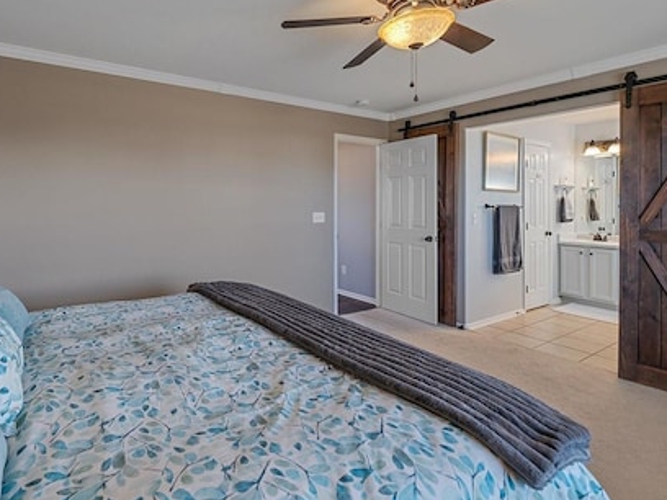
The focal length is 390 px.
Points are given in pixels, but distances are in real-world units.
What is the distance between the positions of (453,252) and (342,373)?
3.27 m

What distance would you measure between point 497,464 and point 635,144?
314 centimetres

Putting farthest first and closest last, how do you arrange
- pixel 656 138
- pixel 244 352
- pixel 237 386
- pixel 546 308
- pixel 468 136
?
pixel 546 308 → pixel 468 136 → pixel 656 138 → pixel 244 352 → pixel 237 386

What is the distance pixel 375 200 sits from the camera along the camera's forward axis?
17.4 feet

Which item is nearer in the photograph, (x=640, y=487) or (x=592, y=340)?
(x=640, y=487)

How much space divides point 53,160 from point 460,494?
3.17 metres

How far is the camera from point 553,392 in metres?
3.19

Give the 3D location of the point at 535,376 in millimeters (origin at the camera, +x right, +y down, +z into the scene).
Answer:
(1474, 937, 3436)

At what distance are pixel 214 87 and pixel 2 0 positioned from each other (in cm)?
179

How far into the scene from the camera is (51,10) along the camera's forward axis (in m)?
1.95

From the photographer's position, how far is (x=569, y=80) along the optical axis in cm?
365

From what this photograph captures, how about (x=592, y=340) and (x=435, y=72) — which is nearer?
(x=435, y=72)

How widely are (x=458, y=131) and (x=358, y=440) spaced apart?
3933 mm

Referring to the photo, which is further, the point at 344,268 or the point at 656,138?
the point at 344,268

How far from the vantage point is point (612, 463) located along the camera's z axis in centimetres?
244

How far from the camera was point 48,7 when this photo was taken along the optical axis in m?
1.91

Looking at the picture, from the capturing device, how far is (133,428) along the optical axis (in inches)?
42.7

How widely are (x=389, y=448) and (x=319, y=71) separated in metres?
2.98

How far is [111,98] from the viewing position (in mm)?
2870

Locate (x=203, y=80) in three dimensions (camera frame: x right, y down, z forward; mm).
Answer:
(-1203, -1555, 3320)

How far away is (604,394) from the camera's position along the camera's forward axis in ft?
10.6

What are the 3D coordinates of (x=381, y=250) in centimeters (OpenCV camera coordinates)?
(55, -2, 523)

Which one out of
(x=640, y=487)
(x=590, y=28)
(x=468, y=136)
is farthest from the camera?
(x=468, y=136)
